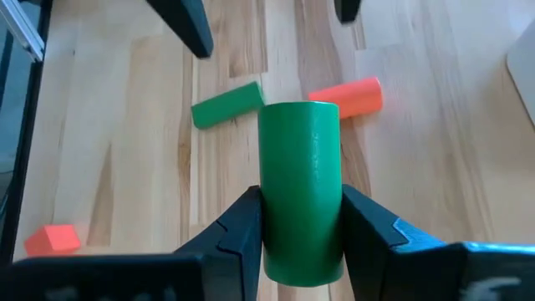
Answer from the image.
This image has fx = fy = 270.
Which direction should a lid resting on the red block at x=54, y=241 be shifted in the image to cover the green bar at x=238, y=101 instead, right or left? -> right
Which way, left or right in the camera's view, would the green cylinder at x=298, y=124 move if kicked on the side turned toward the red block at x=54, y=241? -> right
